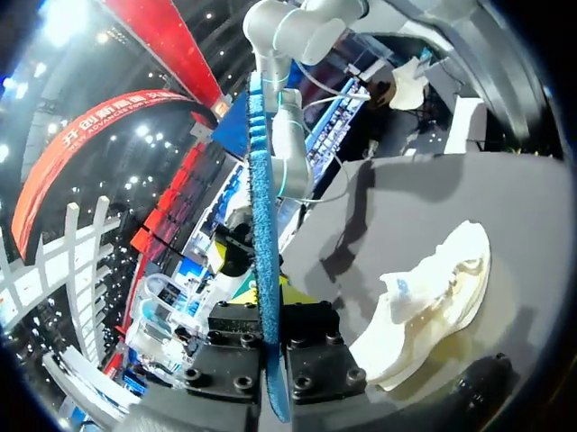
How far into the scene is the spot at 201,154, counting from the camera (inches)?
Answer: I'd estimate 233.0 in.
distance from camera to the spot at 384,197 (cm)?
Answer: 50.4 cm or so.
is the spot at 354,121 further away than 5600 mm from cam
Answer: No.
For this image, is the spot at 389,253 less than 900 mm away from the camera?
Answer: Yes.
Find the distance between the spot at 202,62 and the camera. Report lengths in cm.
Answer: Its depth is about 344.9 cm.
